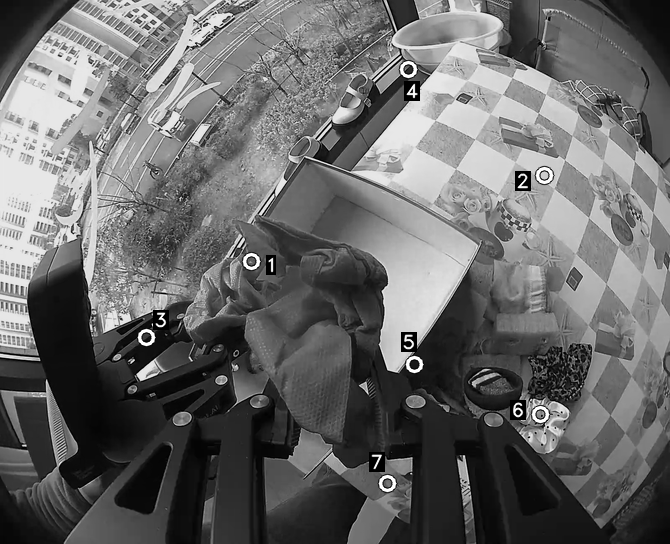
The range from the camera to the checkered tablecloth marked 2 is 9.4 in.
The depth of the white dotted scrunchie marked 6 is 6.8 in.
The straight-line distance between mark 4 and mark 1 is 42.6 in.
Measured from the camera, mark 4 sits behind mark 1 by 22.6 in.
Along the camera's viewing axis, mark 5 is 11.1 in out.
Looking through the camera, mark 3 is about 5.7 in away.
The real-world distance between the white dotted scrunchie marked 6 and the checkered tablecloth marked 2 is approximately 11.6 in.
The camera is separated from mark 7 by 10.3 in.
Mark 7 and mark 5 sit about 6.7 in from each other.
